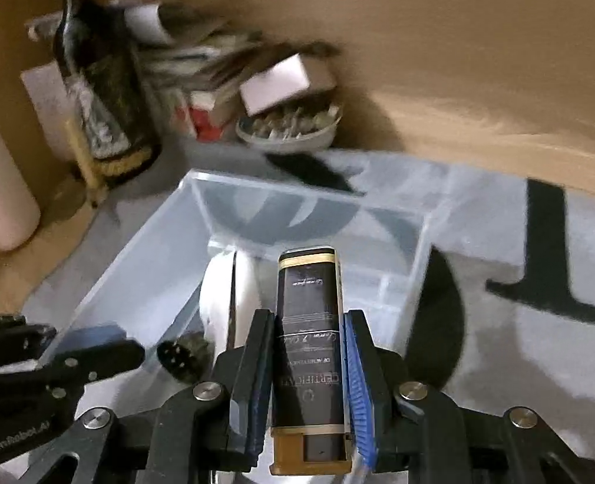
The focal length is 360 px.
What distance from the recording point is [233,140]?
353 millimetres

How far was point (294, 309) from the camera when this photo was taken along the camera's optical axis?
115 mm

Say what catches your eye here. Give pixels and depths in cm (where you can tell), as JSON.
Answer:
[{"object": "black-and-gold box", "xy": [308, 349], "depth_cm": 10.6}, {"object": "clear plastic bin", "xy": [137, 256]}]

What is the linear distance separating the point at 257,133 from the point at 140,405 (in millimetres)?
258

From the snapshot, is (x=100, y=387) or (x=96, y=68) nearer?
(x=100, y=387)

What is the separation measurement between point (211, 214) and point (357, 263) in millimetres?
107

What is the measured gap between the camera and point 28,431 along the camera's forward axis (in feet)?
0.30

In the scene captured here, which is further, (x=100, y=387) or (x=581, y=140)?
(x=581, y=140)

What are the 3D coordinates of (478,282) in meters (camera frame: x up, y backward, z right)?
(-0.029, -0.234, 0.128)

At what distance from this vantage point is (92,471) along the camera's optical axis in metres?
0.05

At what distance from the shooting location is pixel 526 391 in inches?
6.81

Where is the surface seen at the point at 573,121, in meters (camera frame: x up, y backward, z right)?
(0.116, -0.264, 0.269)

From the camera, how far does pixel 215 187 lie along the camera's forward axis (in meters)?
0.23

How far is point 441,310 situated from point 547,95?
0.24 metres

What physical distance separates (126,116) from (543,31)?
1.276ft

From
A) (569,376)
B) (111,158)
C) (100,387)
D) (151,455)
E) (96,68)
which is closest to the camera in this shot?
(151,455)

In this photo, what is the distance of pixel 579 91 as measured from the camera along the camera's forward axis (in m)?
0.24

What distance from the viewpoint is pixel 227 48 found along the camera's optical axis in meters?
0.30
